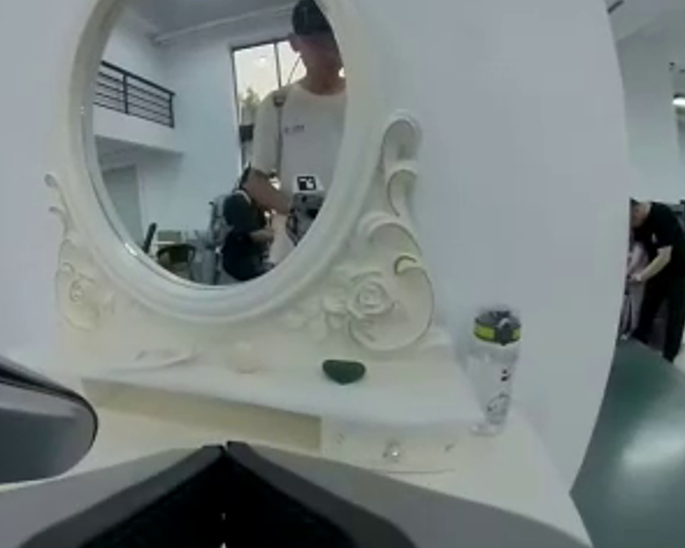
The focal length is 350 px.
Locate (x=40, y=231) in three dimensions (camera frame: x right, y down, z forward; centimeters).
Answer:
(-58.5, -8.9, 51.8)

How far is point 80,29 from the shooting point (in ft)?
1.327

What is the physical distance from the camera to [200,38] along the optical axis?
45.5 cm

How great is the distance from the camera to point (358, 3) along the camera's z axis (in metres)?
0.416

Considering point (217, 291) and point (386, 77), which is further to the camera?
point (217, 291)

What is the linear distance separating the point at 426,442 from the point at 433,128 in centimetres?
38.3

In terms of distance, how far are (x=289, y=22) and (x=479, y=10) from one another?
266 mm

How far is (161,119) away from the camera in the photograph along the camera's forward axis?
0.484 metres

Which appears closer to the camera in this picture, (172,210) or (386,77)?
(386,77)

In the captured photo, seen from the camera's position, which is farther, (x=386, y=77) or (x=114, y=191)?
(x=114, y=191)

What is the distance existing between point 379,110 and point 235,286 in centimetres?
31.4

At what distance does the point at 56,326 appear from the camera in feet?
1.736

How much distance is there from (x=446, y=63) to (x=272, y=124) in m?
0.254

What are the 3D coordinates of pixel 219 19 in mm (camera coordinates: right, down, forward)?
(-166, -397, 446)

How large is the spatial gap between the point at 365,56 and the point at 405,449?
1.561 feet

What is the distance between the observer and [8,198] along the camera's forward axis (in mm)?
512

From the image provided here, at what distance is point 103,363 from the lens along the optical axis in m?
0.440

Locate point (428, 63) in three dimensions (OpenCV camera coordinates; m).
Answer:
(0.127, -0.276, 0.443)

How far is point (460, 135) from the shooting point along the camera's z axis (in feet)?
1.513

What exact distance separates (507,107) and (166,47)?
520mm

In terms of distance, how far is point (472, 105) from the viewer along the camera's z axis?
454 mm
